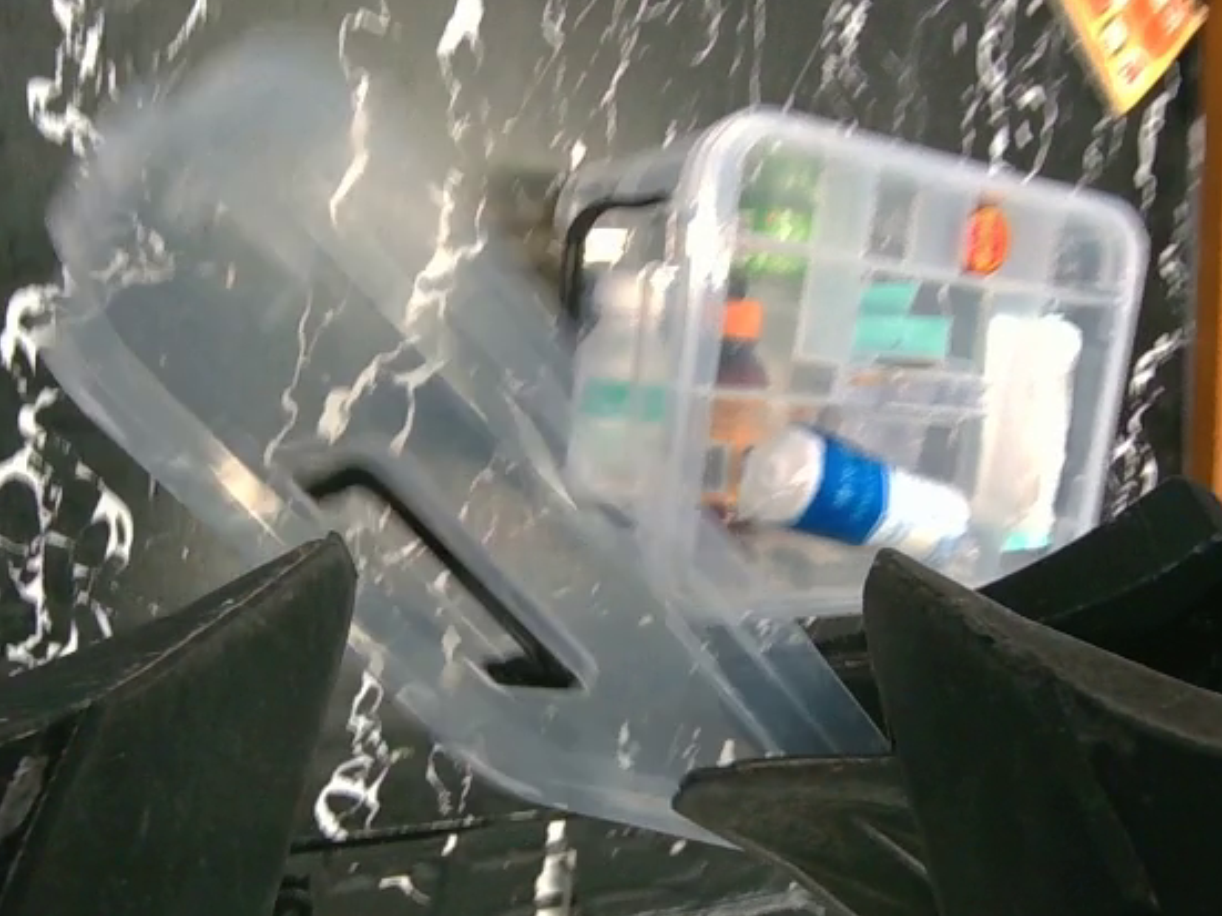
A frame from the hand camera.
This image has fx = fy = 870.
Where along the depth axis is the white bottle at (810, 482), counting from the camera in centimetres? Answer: about 28.2 centimeters
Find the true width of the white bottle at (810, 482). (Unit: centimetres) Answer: about 3.1 centimeters
